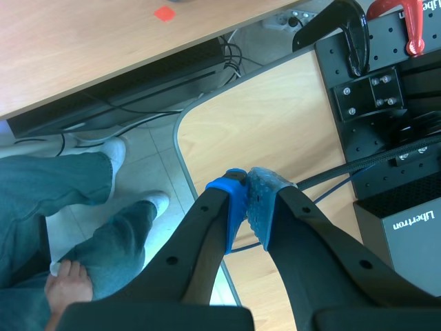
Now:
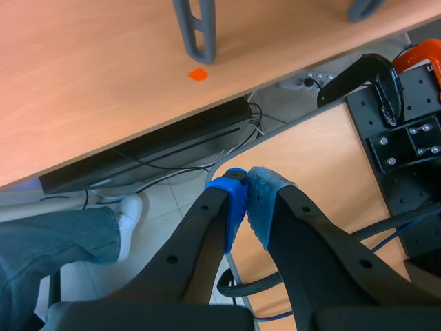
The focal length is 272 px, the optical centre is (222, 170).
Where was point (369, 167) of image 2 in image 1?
[331, 117]
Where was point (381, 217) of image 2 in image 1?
[337, 163]
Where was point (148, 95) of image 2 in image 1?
[113, 35]
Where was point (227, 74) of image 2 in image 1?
[195, 14]
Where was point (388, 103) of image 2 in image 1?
[355, 52]
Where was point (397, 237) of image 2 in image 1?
[349, 182]
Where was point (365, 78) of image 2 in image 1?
[337, 23]
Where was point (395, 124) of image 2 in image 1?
[360, 74]
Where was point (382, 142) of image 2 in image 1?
[344, 92]
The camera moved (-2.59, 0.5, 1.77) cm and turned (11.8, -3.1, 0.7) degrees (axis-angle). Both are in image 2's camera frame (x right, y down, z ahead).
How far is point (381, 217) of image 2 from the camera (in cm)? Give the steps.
Same point in image 1: (337, 163)
Lens distortion: small
With the camera's turn undone = (337, 163) rotated by (-11.8, 3.1, -0.7) degrees = (357, 219)
Shift in x = 357 - 381 = -24 px
Pixels from centre = 357 - 222 = 135 px
Depth = (focal length · move right - pixels from centre · move ahead) / shift = (272 · (-2.59) - 135 · 1.77) / (-24) = (-704.48 - 238.95) / (-24) = -943.43 / (-24) = 39.3 cm
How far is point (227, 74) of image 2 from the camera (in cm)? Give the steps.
Same point in image 1: (195, 14)
Lens distortion: small
With the camera's turn undone = (195, 14) rotated by (-11.8, 3.1, -0.7) degrees = (210, 82)
Shift in x = 210 - 227 = -17 px
Pixels from centre = 210 - 222 = -12 px
Depth = (focal length · move right - pixels from centre · move ahead) / shift = (272 · (-2.59) - (-12) · 1.77) / (-17) = (-704.48 - (-21.24)) / (-17) = -683.24 / (-17) = 40.2 cm
